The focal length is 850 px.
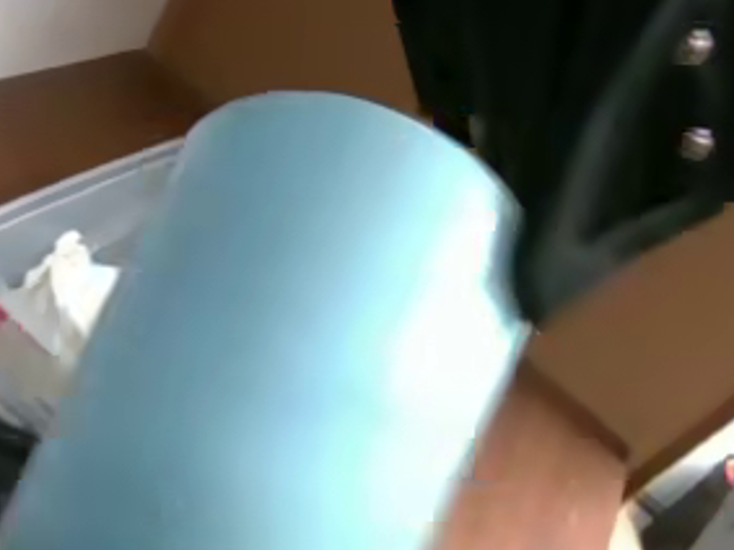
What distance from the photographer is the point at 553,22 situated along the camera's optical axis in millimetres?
167

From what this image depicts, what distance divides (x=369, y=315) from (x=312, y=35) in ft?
3.044

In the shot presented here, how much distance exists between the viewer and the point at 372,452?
120mm

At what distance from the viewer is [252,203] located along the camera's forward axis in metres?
0.131

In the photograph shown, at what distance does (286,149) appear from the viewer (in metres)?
0.135

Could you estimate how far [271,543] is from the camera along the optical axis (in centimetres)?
10.9

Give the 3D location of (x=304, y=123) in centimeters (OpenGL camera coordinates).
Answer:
(-1.0, 2.4, -13.7)

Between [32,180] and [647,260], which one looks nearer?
[32,180]

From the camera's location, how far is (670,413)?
100.6 centimetres

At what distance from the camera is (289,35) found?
1.019 m

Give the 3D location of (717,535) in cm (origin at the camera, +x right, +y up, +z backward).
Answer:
(17.2, -12.9, -41.8)

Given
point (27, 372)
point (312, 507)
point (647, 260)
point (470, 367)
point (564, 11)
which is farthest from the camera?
point (647, 260)

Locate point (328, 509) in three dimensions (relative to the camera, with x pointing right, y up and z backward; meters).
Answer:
(-0.005, -0.032, -0.114)

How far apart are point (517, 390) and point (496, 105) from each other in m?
0.858

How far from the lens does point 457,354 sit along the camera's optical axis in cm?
13.2

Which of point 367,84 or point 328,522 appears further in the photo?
point 367,84

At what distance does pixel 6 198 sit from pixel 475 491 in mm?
519

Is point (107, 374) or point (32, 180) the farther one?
point (32, 180)

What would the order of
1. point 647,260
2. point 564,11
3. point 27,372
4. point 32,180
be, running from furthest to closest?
point 647,260 → point 32,180 → point 27,372 → point 564,11

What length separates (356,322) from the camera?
12.4 centimetres

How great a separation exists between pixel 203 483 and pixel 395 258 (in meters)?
0.045

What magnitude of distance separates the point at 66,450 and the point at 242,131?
0.058m

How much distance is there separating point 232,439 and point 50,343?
1.525 feet
